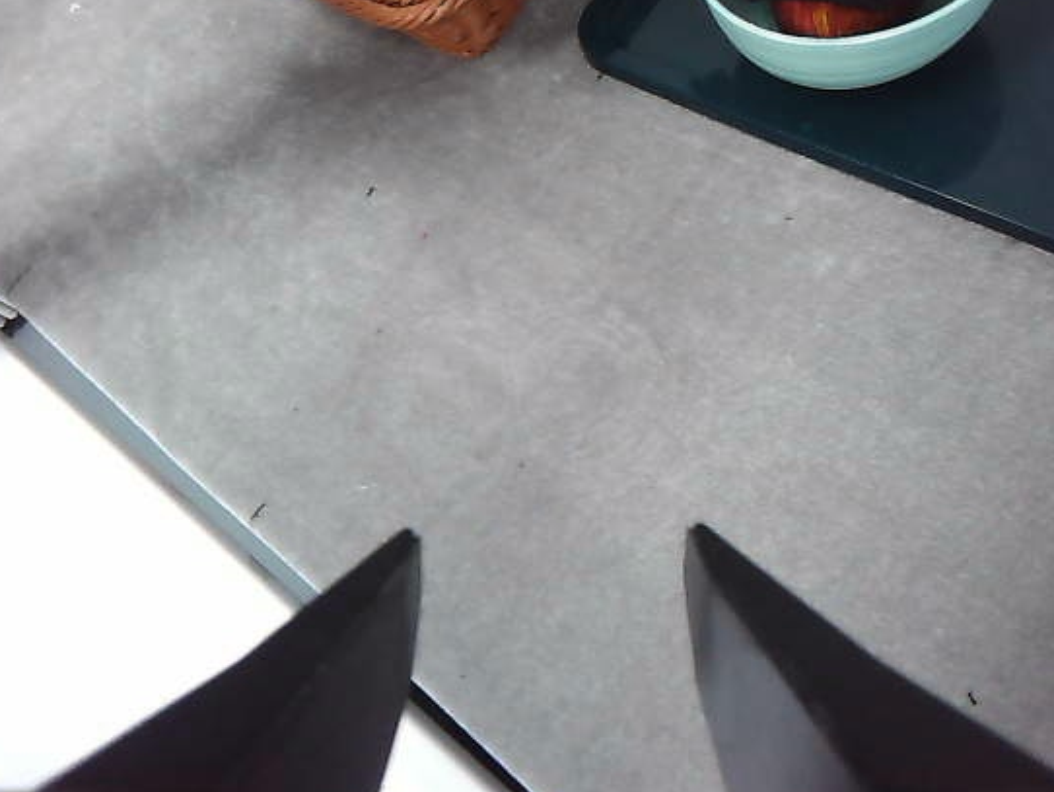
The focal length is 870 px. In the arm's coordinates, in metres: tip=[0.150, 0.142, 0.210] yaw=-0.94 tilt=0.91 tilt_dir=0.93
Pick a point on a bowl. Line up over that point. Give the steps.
Bowl: pixel (844, 49)
Going straight down, the gripper lands at: (758, 703)
Error right in the picture: about 0.059 m
Error up in the picture: about 0.203 m
Picture right, in the arm's axes = (cos(yaw), sin(yaw)) = (cos(-0.94), sin(-0.94)) = (0.590, -0.808)
Picture up, in the arm's axes = (-sin(yaw), cos(yaw)) = (0.808, 0.590)
Move = error right * picture right + error up * picture up = 0.059 * (0.590, -0.808) + 0.203 * (0.808, 0.590) = (0.199, 0.072) m
Goal = tip + move = (0.150, 0.142) + (0.199, 0.072) = (0.349, 0.214) m
Length of the move = sqrt(0.199^2 + 0.072^2) = 0.212 m
Lined up to begin with (within 0.02 m)? 0.212 >= 0.02, so no
